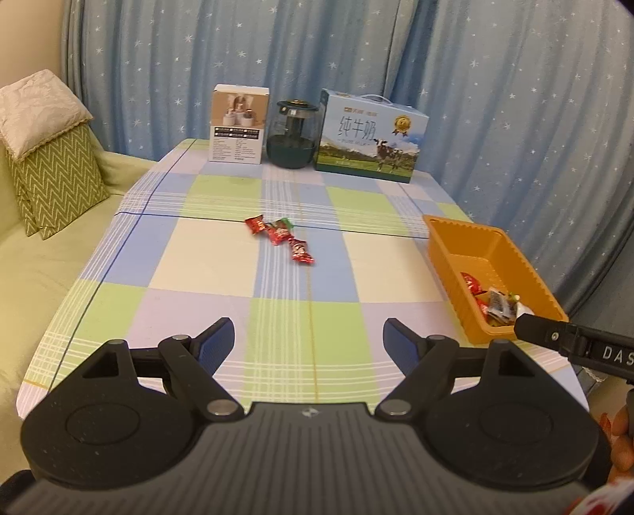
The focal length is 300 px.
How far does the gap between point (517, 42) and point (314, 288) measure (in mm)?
1006

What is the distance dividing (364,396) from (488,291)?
0.312 m

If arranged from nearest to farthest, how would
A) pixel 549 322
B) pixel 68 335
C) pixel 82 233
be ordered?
pixel 549 322
pixel 68 335
pixel 82 233

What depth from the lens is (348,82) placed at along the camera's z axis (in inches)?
31.60

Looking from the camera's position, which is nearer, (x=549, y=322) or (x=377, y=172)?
(x=549, y=322)

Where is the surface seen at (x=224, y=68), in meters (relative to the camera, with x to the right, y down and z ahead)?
(-0.303, -0.649, 0.882)

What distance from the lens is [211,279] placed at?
15.43 inches

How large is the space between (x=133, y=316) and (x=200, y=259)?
0.136 meters

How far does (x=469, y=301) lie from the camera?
34.7cm

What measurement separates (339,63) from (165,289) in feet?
2.908

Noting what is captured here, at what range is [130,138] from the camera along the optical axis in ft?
3.618

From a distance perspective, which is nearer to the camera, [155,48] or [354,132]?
[354,132]

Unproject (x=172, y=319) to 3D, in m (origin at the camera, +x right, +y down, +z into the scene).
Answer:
(-0.167, 0.083, 0.327)

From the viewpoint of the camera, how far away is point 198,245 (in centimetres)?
44.1

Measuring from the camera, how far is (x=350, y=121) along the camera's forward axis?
0.672m

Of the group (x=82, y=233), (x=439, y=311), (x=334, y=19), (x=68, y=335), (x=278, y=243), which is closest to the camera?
(x=68, y=335)

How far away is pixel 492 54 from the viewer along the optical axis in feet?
2.143

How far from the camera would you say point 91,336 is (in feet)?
0.900

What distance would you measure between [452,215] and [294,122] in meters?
0.453

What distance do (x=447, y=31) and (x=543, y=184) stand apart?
0.688 m

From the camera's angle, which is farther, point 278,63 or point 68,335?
point 278,63

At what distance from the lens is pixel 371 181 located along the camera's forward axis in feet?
2.468

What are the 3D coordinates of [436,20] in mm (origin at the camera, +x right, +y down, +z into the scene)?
(377, -687, 624)
